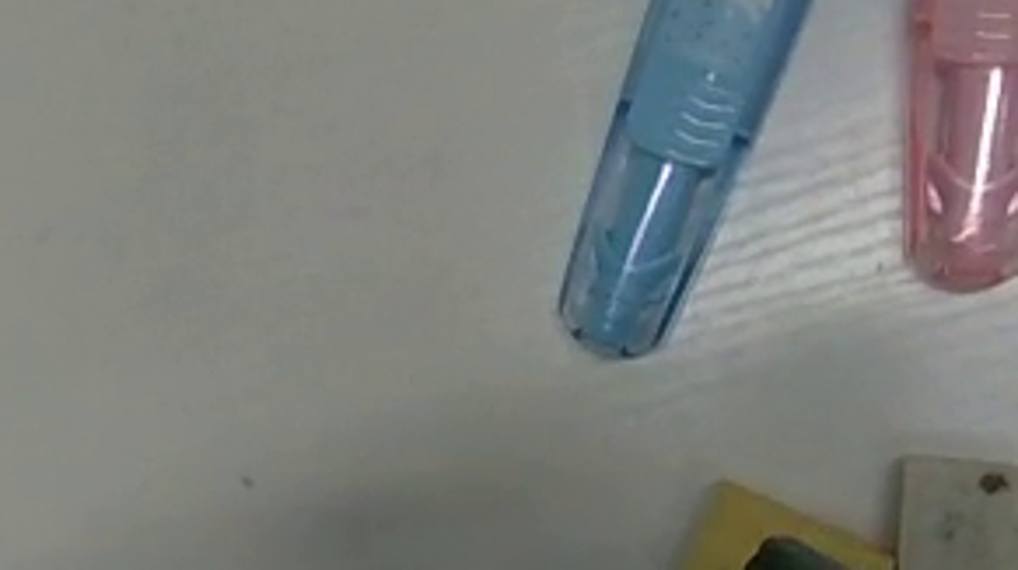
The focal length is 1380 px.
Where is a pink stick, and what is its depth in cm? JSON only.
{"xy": [995, 33], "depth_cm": 21.9}
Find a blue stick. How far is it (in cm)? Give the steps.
Position in the image: (694, 117)
Edge pixels: (619, 95), (745, 146)
Apparent size = sqrt((745 - 619)^2 + (146 - 95)^2) = 136 px
True size ≈ 2.3 cm
Distance = focal length * true size / apparent size = 1380 * 2.3 / 136 = 23.3 cm
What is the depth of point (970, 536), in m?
0.223
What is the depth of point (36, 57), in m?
0.289
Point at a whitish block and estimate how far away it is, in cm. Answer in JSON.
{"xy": [960, 543], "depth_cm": 22.4}
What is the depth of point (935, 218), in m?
0.227
